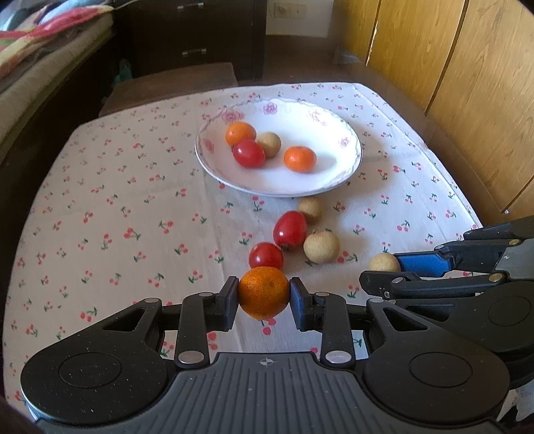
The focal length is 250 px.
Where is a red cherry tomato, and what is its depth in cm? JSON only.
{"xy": [248, 153], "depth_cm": 25.6}
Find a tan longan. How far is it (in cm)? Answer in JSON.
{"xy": [383, 262], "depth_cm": 17.3}
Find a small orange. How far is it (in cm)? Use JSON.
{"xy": [263, 292], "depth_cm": 13.9}
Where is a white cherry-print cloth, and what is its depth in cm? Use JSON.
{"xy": [116, 187], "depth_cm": 26.1}
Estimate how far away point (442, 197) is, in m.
0.266
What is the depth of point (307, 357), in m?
0.062
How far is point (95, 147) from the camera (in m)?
0.312
